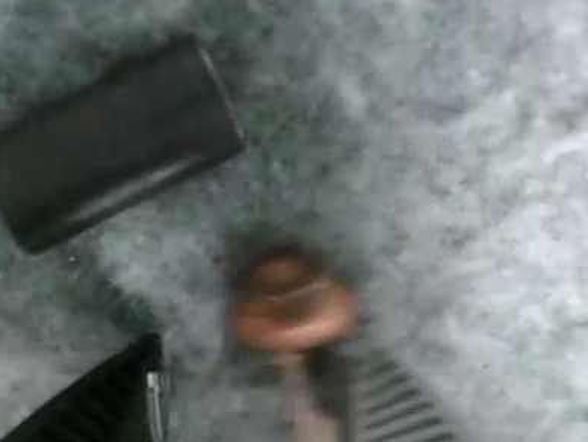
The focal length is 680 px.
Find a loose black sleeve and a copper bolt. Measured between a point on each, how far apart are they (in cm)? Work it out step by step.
Loose black sleeve: pixel (108, 141), depth ≈ 8.8 cm
Copper bolt: pixel (300, 347), depth ≈ 10.8 cm
Gap in the image plane ≈ 4.0 cm
Depth gap = 10.8 − 8.8 = 2.0 cm
Distance = √(gap in the image plane² + depth gap²) = √(4.0² + 2.0²) = 4.5 cm
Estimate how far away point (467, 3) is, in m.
0.099
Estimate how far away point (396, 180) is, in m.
0.108
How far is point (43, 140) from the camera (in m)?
0.088
